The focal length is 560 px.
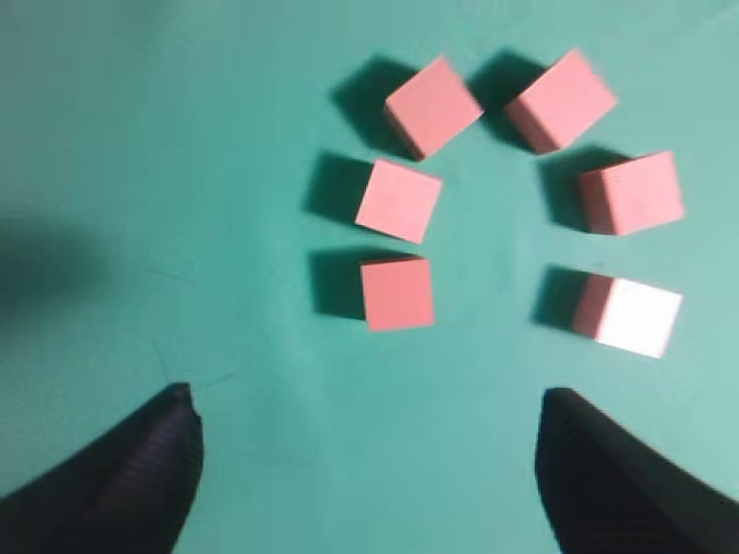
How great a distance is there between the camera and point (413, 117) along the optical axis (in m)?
0.240

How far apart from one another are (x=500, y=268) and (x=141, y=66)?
0.638 ft

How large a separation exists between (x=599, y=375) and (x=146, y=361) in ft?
0.736

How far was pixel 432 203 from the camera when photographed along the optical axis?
244 millimetres

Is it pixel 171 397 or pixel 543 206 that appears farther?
pixel 543 206

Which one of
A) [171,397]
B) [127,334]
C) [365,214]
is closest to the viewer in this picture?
[171,397]

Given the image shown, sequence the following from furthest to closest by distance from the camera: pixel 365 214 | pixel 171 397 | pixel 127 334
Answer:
pixel 127 334 → pixel 365 214 → pixel 171 397

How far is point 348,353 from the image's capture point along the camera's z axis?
0.279m

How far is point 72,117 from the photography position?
0.265 meters

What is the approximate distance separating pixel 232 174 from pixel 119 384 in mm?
116

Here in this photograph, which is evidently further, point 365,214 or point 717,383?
point 717,383

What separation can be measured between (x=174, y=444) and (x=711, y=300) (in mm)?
275

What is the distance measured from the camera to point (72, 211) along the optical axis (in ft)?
0.881

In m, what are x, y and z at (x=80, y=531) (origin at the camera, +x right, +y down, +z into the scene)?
(-0.038, 0.036, 0.075)

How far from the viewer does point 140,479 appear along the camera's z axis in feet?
0.307

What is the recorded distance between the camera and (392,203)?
24.3 centimetres

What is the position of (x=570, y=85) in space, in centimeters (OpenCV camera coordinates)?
(8.5, -7.2, 24.2)

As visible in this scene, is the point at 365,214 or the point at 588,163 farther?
the point at 588,163

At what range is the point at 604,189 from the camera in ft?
0.827

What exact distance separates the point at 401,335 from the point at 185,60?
16.5 centimetres

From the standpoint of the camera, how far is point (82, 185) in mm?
268

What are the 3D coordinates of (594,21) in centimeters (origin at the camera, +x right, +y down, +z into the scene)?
(10.5, -11.1, 26.9)

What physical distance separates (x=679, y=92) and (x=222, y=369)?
0.848 ft
